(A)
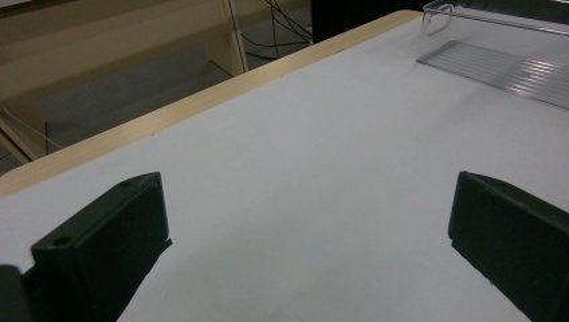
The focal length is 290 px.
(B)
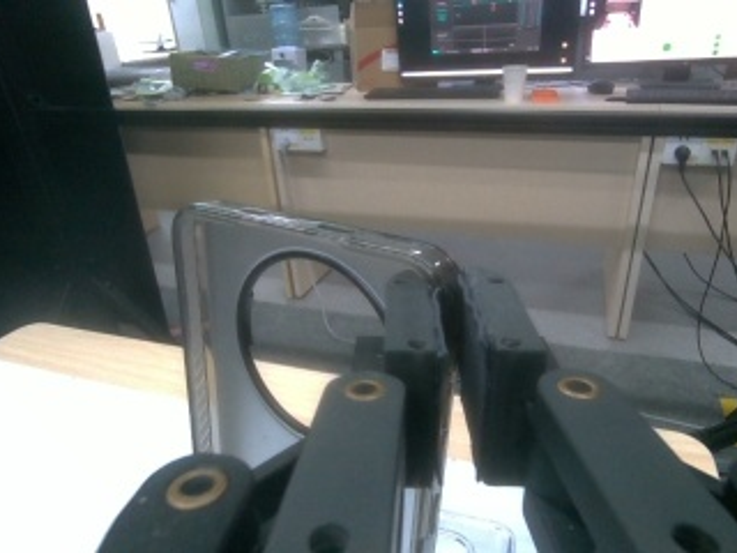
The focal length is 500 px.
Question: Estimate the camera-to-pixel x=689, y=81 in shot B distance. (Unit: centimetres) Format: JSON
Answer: {"value_cm": 147.9}

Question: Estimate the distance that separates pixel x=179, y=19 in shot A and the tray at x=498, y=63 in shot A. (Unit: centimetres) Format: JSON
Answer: {"value_cm": 145.8}

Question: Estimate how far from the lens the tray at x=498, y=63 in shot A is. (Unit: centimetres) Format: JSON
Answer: {"value_cm": 37.6}

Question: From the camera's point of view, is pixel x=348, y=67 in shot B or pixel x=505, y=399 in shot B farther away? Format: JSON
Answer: {"value": "pixel x=348, y=67 in shot B"}

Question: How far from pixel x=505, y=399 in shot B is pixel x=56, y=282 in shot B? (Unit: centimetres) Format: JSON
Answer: {"value_cm": 181.5}

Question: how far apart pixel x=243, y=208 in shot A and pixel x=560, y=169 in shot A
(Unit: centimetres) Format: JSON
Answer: {"value_cm": 27.9}

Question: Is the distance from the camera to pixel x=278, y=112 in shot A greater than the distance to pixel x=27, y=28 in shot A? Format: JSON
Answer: {"value": false}

